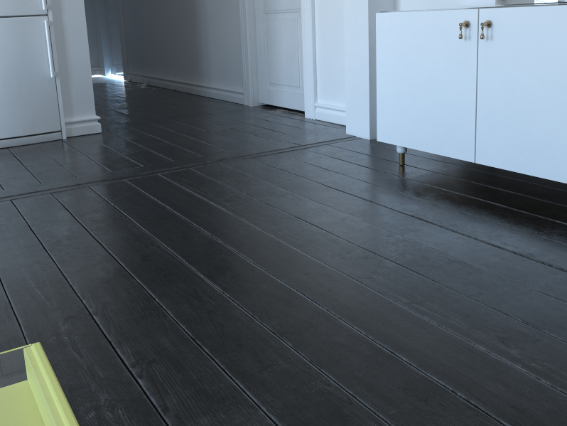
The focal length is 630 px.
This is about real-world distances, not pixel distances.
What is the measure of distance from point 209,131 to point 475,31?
2.12 metres

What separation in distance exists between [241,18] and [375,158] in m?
2.34

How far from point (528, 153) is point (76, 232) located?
1.69m

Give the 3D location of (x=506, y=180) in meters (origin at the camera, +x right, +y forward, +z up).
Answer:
(0.96, 2.75, 0.14)

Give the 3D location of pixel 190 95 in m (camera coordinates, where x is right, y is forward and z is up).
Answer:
(-0.92, 6.04, 1.15)

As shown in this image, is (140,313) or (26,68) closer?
(140,313)

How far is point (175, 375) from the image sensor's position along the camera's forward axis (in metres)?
1.39

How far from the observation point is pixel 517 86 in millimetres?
2317

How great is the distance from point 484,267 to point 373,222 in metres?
0.50

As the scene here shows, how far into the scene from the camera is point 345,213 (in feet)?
7.90

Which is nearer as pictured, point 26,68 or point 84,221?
point 84,221

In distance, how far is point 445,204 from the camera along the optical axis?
96.8 inches

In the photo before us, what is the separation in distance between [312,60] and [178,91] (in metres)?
2.51

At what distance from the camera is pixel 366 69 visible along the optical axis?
3.56m

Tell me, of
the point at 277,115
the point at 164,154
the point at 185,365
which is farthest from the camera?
the point at 277,115

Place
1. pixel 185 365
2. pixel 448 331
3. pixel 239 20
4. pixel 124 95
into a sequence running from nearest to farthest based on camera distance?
pixel 185 365 → pixel 448 331 → pixel 239 20 → pixel 124 95

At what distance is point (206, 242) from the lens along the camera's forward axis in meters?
2.16

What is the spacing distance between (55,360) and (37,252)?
0.75 m

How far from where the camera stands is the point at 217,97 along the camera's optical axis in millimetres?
5666

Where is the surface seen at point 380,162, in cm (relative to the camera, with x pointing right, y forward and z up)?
(48, 314, 25)

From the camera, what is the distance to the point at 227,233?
223cm

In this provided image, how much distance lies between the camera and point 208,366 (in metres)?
1.42

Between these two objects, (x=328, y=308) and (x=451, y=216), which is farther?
(x=451, y=216)
